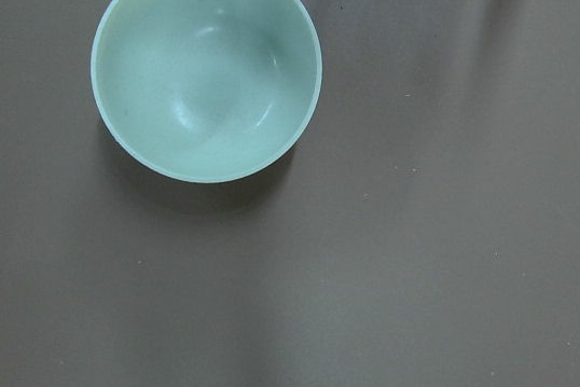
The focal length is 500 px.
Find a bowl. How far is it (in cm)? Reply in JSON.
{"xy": [207, 51], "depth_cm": 34.3}
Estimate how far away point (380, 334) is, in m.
0.35
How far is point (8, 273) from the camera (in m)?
0.34
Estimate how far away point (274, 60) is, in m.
0.34
